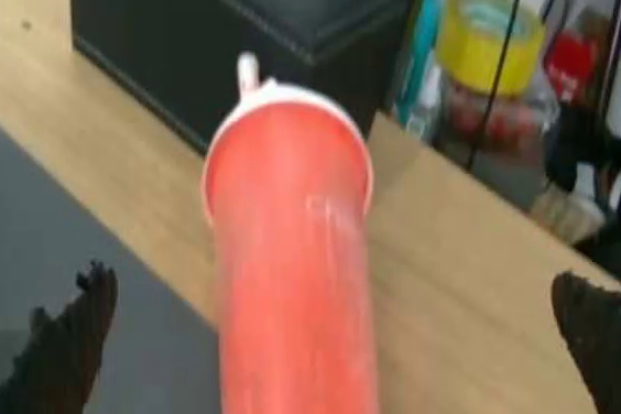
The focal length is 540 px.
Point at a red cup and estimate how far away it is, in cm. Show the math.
Pixel: (304, 353)
Opposite edges: (219, 350), (374, 341)
Size in pixels = sqrt((374 - 219)**2 + (350 - 341)**2) = 155 px
True size ~ 6.7 cm
Depth = focal length * true size / size in pixels = 540 * 6.7 / 155 = 23.3 cm
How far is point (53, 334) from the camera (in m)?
0.10
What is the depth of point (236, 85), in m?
0.33
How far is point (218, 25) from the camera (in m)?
0.32
